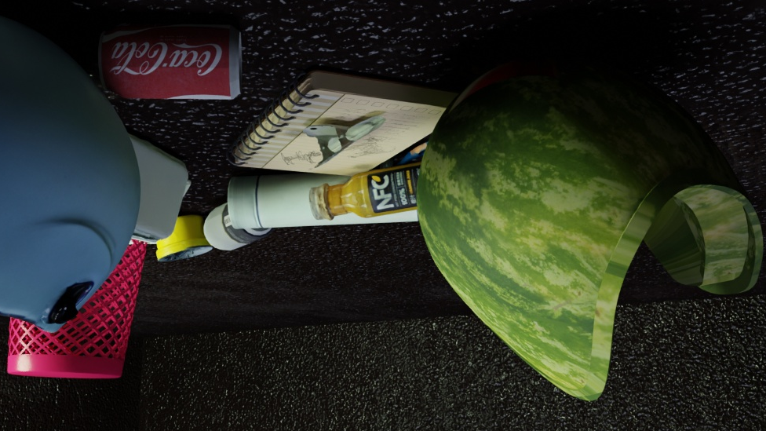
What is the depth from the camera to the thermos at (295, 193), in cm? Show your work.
Opposite edges: (229, 218), (416, 210)
Actual size across the line of sight ≈ 22.8 cm
Apparent size = √((416 − 229)² + (218 − 210)²) = 187 px
Focal length ≈ 720 px
Distance = focal length × actual size / apparent size = 720 × 22.8 / 187 = 87.8 cm
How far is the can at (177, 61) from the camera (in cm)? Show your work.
Opposite edges: (98, 59), (240, 60)
Actual size across the line of sight ≈ 10.3 cm
Apparent size = √((240 − 98)² + (60 − 59)²) = 142 px
Distance = focal length × actual size / apparent size = 720 × 10.3 / 142 = 52.2 cm
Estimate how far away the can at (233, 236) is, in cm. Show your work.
Opposite edges: (210, 212), (258, 239)
Actual size across the line of sight ≈ 7.7 cm
Apparent size = √((258 − 210)² + (239 − 212)²) = 55 px
Distance = focal length × actual size / apparent size = 720 × 7.7 / 55 = 100.8 cm
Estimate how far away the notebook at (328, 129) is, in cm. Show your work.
Opposite edges: (230, 157), (454, 94)
Actual size across the line of sight ≈ 23.1 cm
Apparent size = √((454 − 230)² + (157 − 94)²) = 233 px
Distance = focal length × actual size / apparent size = 720 × 23.1 / 233 = 71.4 cm
